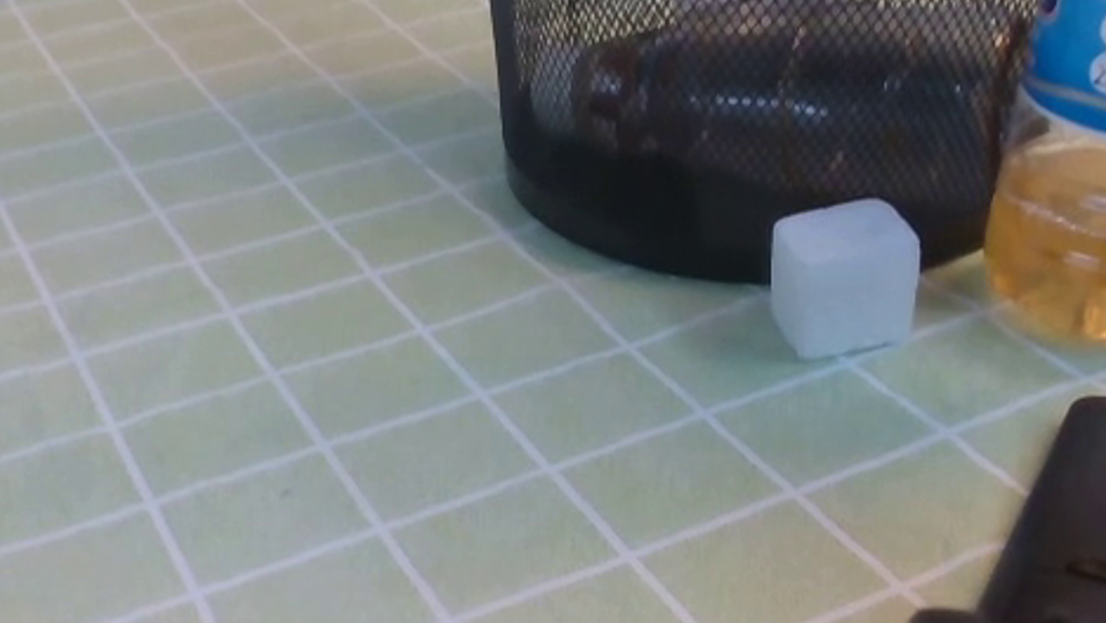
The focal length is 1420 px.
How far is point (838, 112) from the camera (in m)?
0.41
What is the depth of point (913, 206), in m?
0.42
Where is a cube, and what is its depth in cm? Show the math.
Position in the image: (845, 277)
Endpoints: (773, 294), (920, 262)
Size in pixels = √((920 − 773)² + (294 − 262)²) = 150 px
Actual size ≈ 3.9 cm
Distance from the camera = focal length × actual size / size in pixels = 1420 × 3.9 / 150 = 36.9 cm
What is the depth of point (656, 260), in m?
0.44
